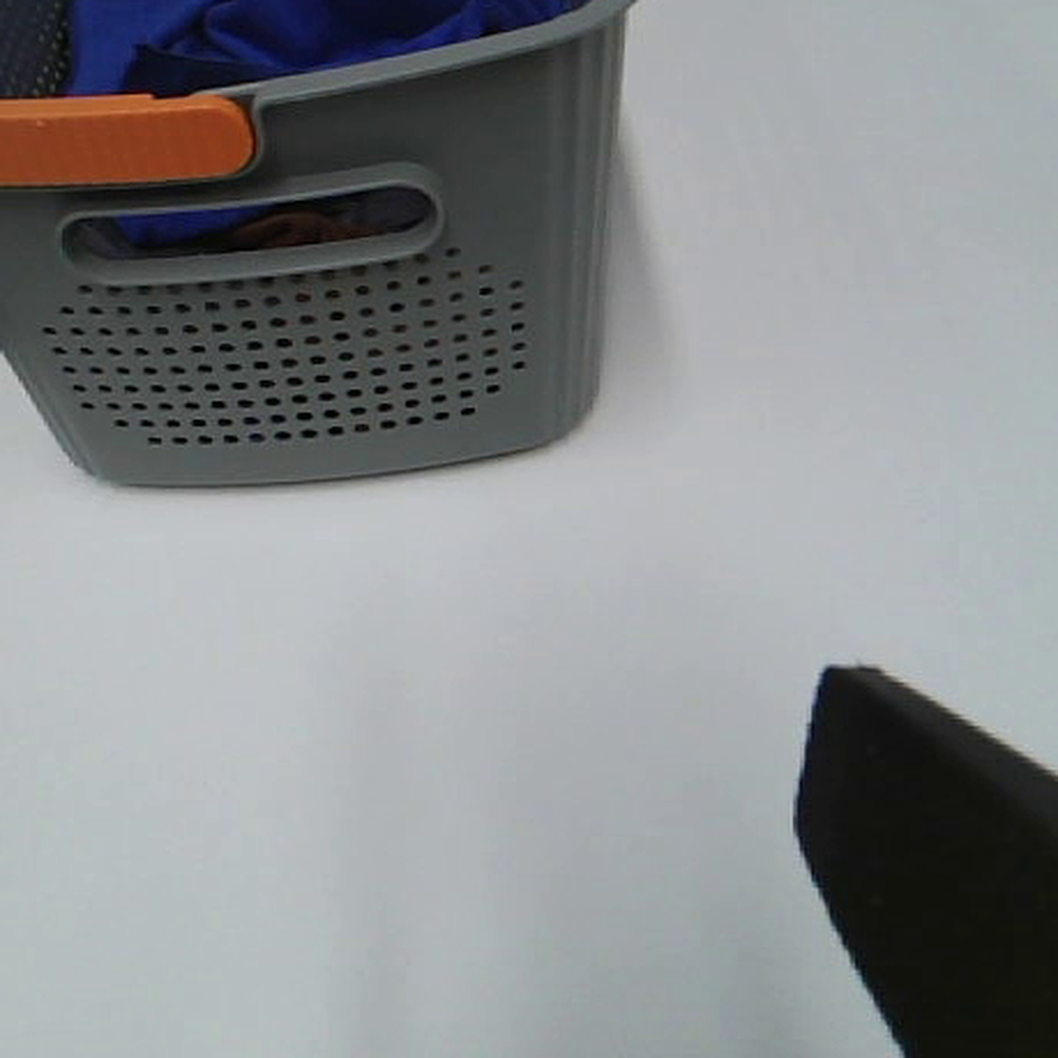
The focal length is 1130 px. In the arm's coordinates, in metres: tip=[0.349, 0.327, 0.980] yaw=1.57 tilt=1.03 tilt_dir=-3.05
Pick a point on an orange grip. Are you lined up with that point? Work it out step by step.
Orange grip: at (21, 127)
Where the gripper would land if it went straight down: below the image
Gap right in the image ≈ -0.105 m
Gap up in the image ≈ 0.218 m
Image right, in the arm's axes = (cos(yaw), sin(yaw)) = (cos(1.57), sin(1.57)) = (0.001, 1.000)
Image up, in the arm's axes = (-sin(yaw), cos(yaw)) = (-1.000, 0.001)
Move = gap right * image right + gap up * image up = -0.105 * (0.001, 1.000) + 0.218 * (-1.000, 0.001) = (-0.218, -0.105) m
New position = tip + move = (0.349, 0.327) + (-0.218, -0.105) = (0.131, 0.222) m
Length of the move = sqrt((-0.218)^2 + (-0.105)^2) = 0.242 m
Lined up (within 0.02 m)? 0.242 >= 0.02, so no
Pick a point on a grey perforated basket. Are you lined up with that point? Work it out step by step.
Grey perforated basket: at (321, 342)
Where the gripper would land if it went straight down: below the image
Gap right in the image ≈ -0.036 m
Gap up in the image ≈ 0.227 m
Image right, in the arm's axes = (cos(yaw), sin(yaw)) = (cos(1.57), sin(1.57)) = (0.001, 1.000)
Image up, in the arm's axes = (-sin(yaw), cos(yaw)) = (-1.000, 0.001)
Move = gap right * image right + gap up * image up = -0.036 * (0.001, 1.000) + 0.227 * (-1.000, 0.001) = (-0.227, -0.036) m
New position = tip + move = (0.349, 0.327) + (-0.227, -0.036) = (0.122, 0.291) m
Length of the move = sqrt((-0.227)^2 + (-0.036)^2) = 0.230 m
Lined up (within 0.02 m)? 0.230 >= 0.02, so no
